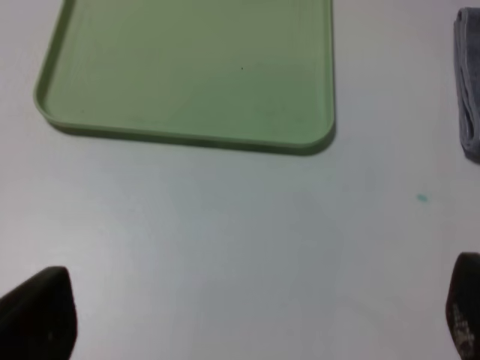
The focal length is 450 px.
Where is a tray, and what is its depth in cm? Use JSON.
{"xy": [187, 75], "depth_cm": 43.8}
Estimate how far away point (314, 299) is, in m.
0.352
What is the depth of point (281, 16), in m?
0.482
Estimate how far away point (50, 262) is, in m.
0.350
